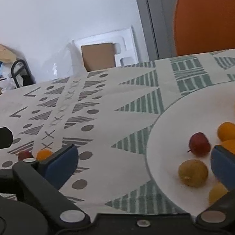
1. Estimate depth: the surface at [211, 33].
Around 0.615 m.
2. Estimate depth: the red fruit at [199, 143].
Around 0.231 m.
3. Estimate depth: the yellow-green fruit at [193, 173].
Around 0.201 m.
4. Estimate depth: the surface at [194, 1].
Around 0.600 m.
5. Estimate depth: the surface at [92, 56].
Around 1.700 m.
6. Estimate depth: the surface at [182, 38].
Around 0.608 m.
